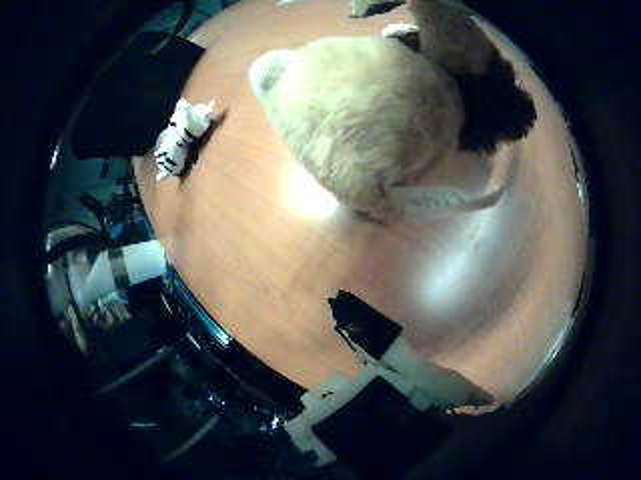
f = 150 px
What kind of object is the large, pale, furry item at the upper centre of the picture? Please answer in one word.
Plush
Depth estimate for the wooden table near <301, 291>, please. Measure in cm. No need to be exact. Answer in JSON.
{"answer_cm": 13}
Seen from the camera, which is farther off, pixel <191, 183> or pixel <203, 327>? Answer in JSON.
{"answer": "pixel <203, 327>"}
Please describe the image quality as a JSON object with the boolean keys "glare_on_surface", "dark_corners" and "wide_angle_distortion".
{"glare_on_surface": true, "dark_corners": true, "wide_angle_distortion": true}
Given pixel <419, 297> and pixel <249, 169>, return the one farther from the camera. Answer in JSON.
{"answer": "pixel <249, 169>"}
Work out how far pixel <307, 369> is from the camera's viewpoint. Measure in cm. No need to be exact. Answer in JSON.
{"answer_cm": 15}
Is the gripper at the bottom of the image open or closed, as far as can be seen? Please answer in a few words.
It appears to be closed.
